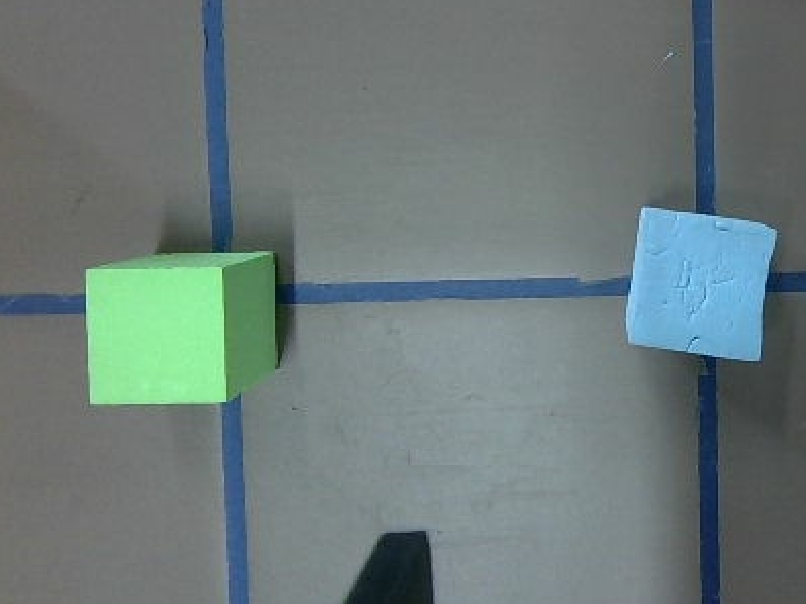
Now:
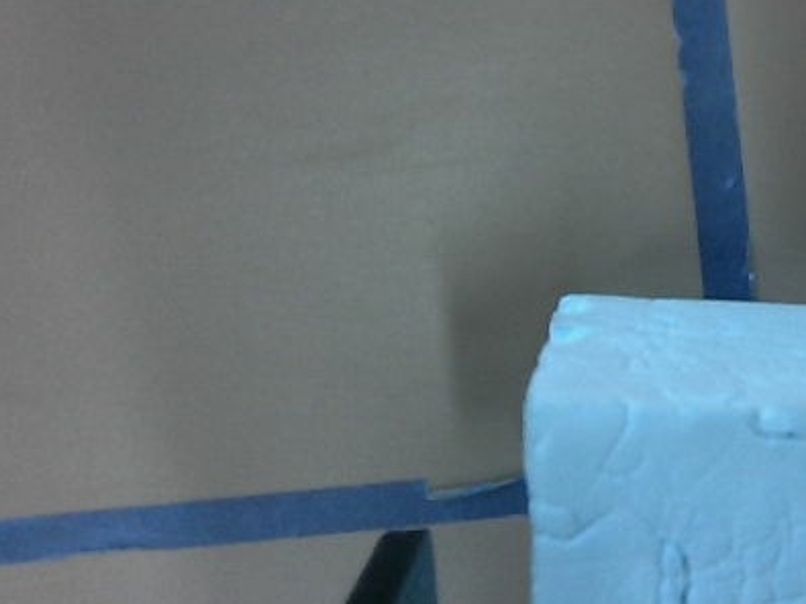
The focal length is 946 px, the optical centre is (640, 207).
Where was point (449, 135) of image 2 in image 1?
[606, 141]
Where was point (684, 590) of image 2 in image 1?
[689, 276]
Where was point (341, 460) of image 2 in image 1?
[546, 266]
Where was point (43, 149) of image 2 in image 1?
[448, 132]
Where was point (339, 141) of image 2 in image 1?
[563, 140]
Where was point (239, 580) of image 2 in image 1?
[496, 314]
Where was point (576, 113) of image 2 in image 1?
[654, 138]
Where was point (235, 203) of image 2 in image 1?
[520, 159]
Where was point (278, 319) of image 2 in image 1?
[529, 207]
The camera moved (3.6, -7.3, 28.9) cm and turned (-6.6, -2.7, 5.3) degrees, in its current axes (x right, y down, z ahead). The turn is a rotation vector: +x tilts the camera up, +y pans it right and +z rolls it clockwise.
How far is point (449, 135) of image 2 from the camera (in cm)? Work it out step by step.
Same point in image 1: (606, 141)
Lens distortion: small
Without the rotation = (606, 141) rotated by (6.6, 2.7, -5.3) degrees = (639, 32)
Disparity in x = 639 − 449 = 190 px
Pixels from centre = 639 − 640 = -1 px
Depth = (focal length × move right − pixels from centre × move ahead) / disparity = (946 × 3.6 − (-1) × 28.9) / 190 = (3405.6 − (-28.9)) / 190 = 3434.5 / 190 = 18.1 cm
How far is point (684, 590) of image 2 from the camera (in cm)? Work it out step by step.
Same point in image 1: (689, 276)
Lens distortion: small
Without the rotation = (689, 276) rotated by (6.6, 2.7, -5.3) degrees = (735, 160)
Disparity in y = 160 − 590 = -430 px
Pixels from centre = 160 − 207 = -47 px
Depth = (focal length × move down − pixels from centre × move ahead) / disparity = (946 × (-7.3) − (-47) × 28.9) / (-430) = (-6905.8 − (-1358.3)) / (-430) = -5547.5 / (-430) = 12.9 cm
